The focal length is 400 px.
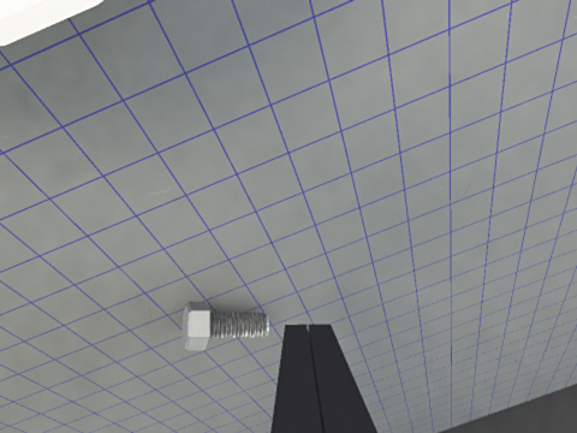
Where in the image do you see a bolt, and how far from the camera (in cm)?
(219,325), 17.8 cm

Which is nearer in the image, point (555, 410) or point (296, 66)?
point (296, 66)

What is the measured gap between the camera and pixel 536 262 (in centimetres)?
23.3

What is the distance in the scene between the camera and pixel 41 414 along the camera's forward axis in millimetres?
214

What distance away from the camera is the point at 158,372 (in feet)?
0.703

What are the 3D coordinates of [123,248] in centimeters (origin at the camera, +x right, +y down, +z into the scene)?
(-6.4, 1.2, 15.0)

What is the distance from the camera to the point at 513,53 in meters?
0.136

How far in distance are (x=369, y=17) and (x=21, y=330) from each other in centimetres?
18.3

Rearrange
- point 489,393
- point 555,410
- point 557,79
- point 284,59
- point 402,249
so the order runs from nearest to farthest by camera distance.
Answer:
point 284,59, point 557,79, point 402,249, point 489,393, point 555,410

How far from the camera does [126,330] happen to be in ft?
0.602

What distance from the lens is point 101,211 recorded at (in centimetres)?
13.6

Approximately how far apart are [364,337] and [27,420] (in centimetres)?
19.9

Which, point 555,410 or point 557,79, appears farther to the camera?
point 555,410

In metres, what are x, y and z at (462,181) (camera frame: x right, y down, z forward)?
(0.074, -0.015, 0.172)

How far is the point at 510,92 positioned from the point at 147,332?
0.605 feet

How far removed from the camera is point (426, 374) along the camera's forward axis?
1.004ft

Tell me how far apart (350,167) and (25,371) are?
0.180 meters

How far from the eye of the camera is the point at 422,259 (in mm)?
203
